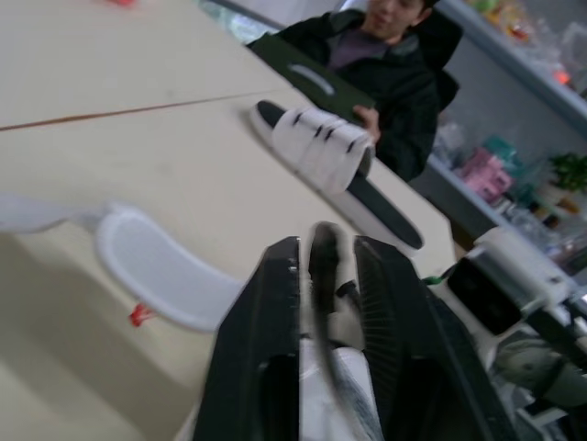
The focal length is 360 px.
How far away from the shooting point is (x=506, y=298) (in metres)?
0.18

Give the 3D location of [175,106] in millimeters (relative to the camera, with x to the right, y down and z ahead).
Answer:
(-115, -112, 350)

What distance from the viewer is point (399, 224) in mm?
427

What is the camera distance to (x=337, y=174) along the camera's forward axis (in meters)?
0.40

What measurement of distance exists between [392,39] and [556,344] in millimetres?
1003

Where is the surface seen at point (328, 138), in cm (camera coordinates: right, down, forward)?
(3.7, -9.1, 39.3)

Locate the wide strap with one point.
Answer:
(155, 271)

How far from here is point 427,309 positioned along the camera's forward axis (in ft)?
0.22

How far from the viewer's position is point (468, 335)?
0.07 m

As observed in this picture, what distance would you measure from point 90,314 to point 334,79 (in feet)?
2.76

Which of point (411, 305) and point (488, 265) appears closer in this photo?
point (411, 305)

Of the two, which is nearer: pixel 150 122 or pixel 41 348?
pixel 41 348

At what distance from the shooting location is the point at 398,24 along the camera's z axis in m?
0.96

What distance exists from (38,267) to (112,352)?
0.05m

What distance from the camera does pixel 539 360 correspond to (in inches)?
10.43

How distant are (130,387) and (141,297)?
50 millimetres

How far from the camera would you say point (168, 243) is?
0.16 m

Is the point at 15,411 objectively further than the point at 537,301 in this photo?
No
